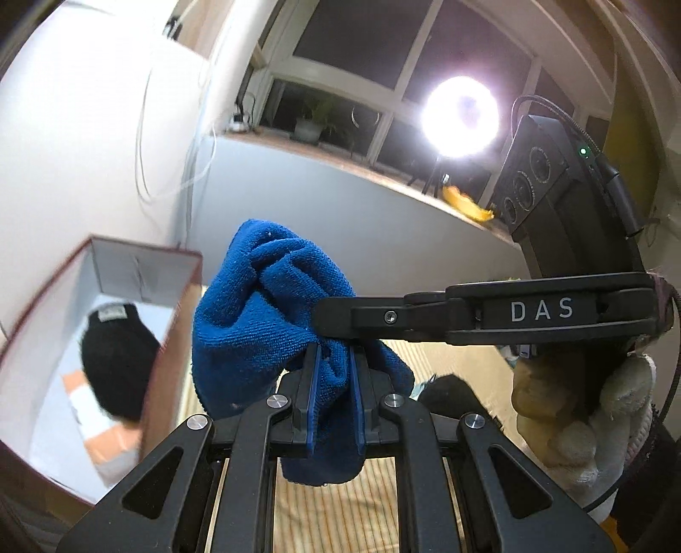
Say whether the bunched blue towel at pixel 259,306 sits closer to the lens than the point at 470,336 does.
No
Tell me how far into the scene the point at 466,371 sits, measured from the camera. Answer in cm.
Around 44.3 centimetres.
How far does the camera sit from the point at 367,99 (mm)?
Approximately 1122 millimetres.
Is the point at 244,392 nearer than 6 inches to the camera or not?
Yes
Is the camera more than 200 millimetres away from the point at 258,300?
No
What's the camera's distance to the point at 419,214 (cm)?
Estimated at 76.2 centimetres.
